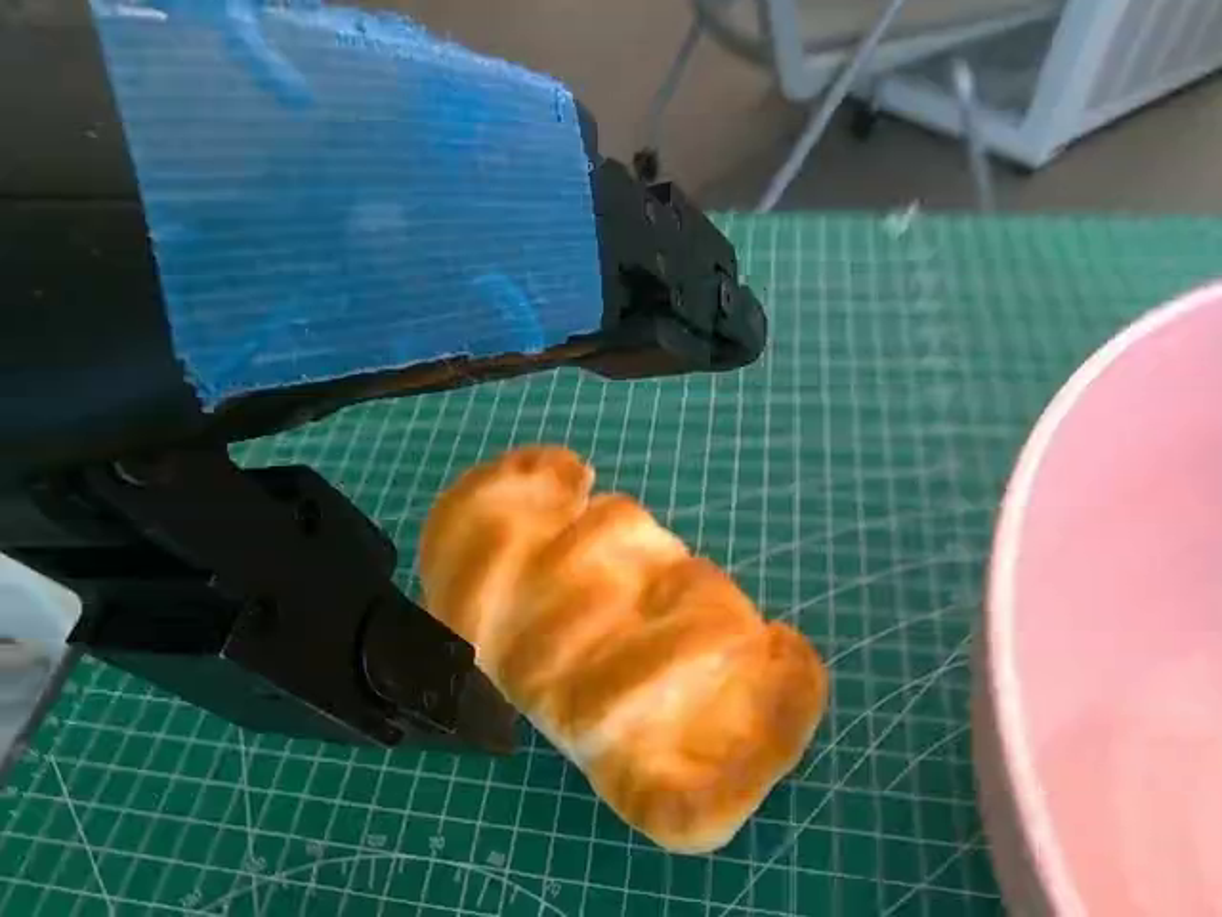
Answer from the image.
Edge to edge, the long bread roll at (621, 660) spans 6 centimetres.
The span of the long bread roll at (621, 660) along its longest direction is 11 centimetres.
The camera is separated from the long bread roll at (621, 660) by 17 centimetres.
